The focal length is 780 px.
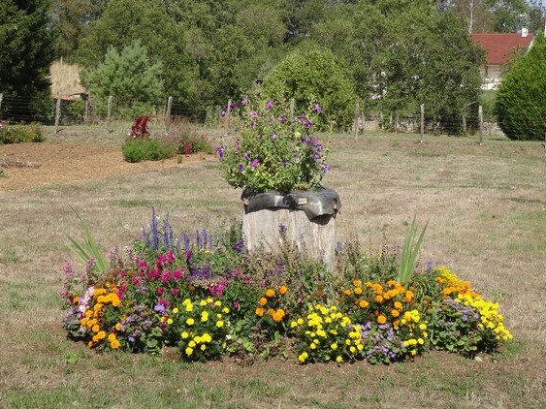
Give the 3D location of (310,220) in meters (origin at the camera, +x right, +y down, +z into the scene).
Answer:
(0.30, 0.13, 6.28)

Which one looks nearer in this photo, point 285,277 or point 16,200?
point 285,277

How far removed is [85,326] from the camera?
225 inches

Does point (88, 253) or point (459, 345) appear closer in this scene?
point (459, 345)

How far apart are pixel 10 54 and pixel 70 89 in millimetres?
18630

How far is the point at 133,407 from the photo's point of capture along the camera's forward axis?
4584 mm

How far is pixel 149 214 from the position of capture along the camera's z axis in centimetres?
1226

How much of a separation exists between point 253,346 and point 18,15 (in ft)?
92.2

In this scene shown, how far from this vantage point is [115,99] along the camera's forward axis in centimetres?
3374

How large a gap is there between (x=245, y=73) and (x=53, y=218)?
33252 mm

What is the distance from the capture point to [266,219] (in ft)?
20.9

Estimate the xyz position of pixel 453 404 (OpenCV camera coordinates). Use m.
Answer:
(1.10, 1.22, 4.80)

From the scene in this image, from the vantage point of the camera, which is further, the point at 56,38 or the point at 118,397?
the point at 56,38

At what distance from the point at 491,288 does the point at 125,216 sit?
5.98 meters

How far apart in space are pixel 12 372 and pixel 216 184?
37.9 feet

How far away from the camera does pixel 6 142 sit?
23.3 m

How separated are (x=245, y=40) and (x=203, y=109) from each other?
208 inches

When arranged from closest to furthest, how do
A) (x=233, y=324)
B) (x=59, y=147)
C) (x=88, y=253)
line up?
(x=233, y=324) < (x=88, y=253) < (x=59, y=147)

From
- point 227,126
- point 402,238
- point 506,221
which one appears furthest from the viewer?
point 227,126

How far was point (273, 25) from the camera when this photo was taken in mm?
58969

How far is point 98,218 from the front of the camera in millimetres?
11612

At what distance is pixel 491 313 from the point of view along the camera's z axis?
580 cm

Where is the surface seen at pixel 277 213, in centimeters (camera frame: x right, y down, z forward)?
(4, 7, 631)
